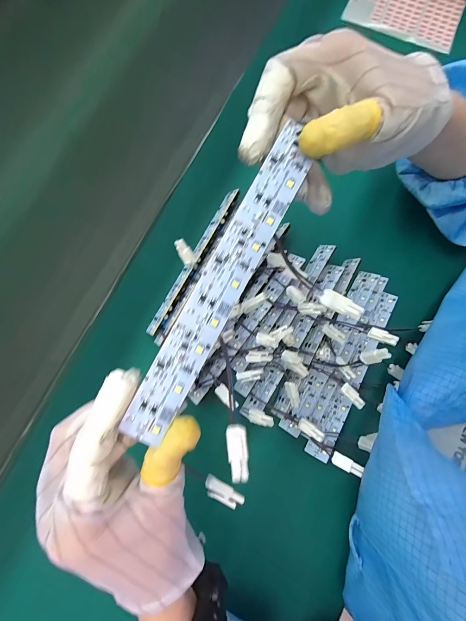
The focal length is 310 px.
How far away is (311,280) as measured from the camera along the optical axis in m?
0.344

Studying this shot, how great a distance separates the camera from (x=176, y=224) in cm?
52.9

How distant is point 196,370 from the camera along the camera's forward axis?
0.166 meters

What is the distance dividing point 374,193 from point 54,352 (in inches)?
19.32

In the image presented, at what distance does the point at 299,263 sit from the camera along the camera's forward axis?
1.104 ft

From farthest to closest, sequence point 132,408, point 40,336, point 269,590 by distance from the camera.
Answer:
point 40,336 > point 269,590 > point 132,408

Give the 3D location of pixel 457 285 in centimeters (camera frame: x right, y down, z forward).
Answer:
(23.5, -2.6, 32.2)

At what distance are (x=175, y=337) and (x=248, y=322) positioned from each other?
175mm

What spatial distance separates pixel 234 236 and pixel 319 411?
229mm

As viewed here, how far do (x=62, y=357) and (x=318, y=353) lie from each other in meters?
0.379

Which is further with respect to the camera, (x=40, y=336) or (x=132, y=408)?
(x=40, y=336)

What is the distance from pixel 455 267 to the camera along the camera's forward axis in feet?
1.168

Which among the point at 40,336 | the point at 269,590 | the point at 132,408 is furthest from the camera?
the point at 40,336

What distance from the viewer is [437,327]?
0.274m

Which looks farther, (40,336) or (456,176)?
(40,336)

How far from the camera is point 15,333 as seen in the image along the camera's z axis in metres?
0.454

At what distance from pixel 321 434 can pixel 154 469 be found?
0.568 ft

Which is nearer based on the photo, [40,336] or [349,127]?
[349,127]

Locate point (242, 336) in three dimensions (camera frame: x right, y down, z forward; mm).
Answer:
(10, 27, 330)

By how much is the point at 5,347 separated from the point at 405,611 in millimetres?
518

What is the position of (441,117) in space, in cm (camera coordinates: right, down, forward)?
(12.8, -11.8, 18.9)

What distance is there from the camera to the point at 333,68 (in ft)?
0.556

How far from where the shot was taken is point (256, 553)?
0.311m
